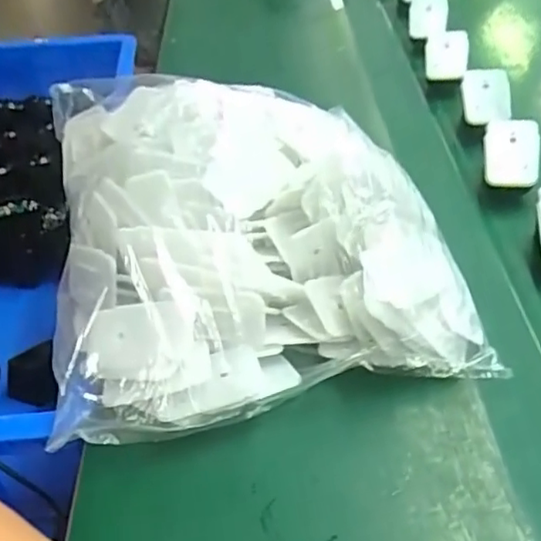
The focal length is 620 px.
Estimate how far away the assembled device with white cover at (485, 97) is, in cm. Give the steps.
Endpoints: (485, 69), (485, 126)
Physical size ≈ 5.5 cm
Size in the image = 126 - 69 = 57 px
Depth = focal length * physical size / size in the image = 620 * 5.5 / 57 = 59.8 cm
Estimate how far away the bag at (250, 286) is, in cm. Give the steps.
Endpoints: (53, 370), (507, 370)
Physical size ≈ 34.5 cm
Size in the image = 507 - 53 = 454 px
Depth = focal length * physical size / size in the image = 620 * 34.5 / 454 = 47.1 cm
